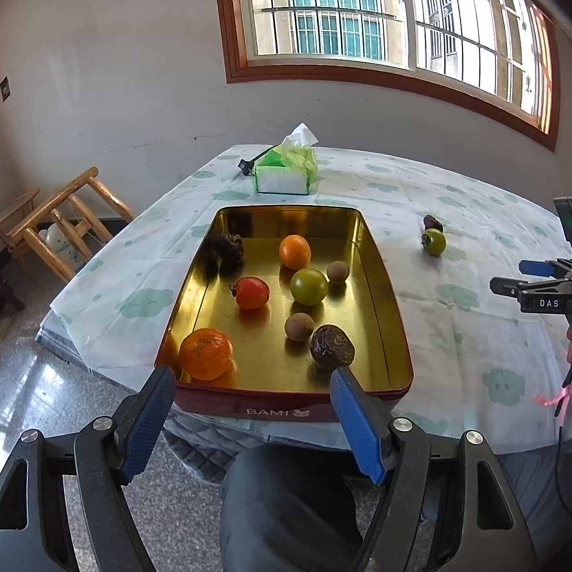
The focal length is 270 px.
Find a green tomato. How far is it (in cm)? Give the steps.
Pixel: (307, 287)
Edges: (290, 286), (328, 286)
Span in the image = 328 - 290 = 38 px
Physical span: about 3.5 cm
Depth = focal length * physical span / span in the image = 270 * 3.5 / 38 = 24.9 cm
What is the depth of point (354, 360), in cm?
21.5
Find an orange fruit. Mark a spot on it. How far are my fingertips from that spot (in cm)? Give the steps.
Where the fingertips would meet: pixel (251, 368), depth: about 13.1 cm
Orange fruit: pixel (205, 350), depth: about 19.7 cm
Forward = object depth - fingertip depth = 19.7 - 13.1 = 6.6 cm
Right of the fingertips: about -3.4 cm
Down from the fingertips: about 0.4 cm
Straight-line distance = sqrt(forward^2 + right^2 + down^2) = sqrt(6.6^2 + (-3.4)^2 + 0.4^2) = 7.4 cm
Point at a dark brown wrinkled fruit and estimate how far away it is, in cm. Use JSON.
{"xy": [332, 350], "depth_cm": 19.4}
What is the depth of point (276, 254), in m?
0.32
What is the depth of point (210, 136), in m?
1.05
